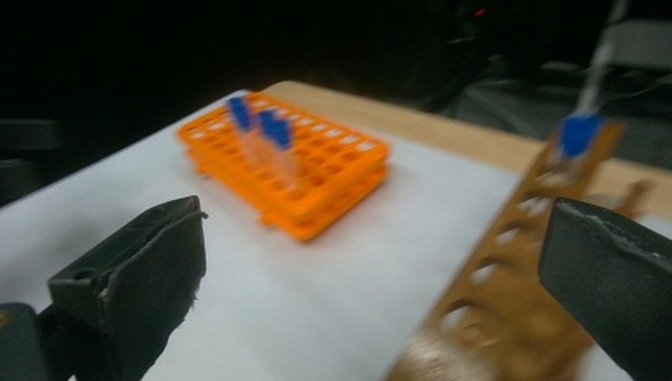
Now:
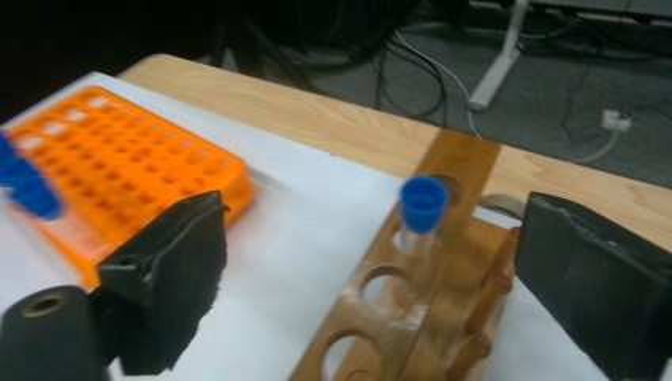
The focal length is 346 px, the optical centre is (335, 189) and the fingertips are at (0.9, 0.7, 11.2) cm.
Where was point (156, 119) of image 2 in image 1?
[309, 115]
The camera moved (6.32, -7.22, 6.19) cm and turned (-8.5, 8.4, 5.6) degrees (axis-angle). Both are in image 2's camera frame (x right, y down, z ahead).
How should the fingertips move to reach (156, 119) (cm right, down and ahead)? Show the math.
Same point in image 1: (309, 115)
Lens distortion: small
Corrected for the turn = (309, 115) rotated by (8.5, -8.4, -5.6) degrees = (244, 62)
Disparity in x = 244 - 156 = 88 px
Pixels from centre = 244 - 335 = -91 px
Depth = (focal length · move right - pixels from centre · move ahead) / disparity = (346 · 6.32 - (-91) · 6.19) / 88 = (2186.72 - (-563.29)) / 88 = 2750.01 / 88 = 31.3 cm
Right of the camera ≈ -16.4 cm
Down from the camera ≈ -6.4 cm
Offset = (right, down, depth) - fingertips = (-16.4, -6.4, 31.3) - (0.9, 0.7, 11.2) = (-17.3, -7.1, 20.1) cm
Would closing now pinch that exact spot? no
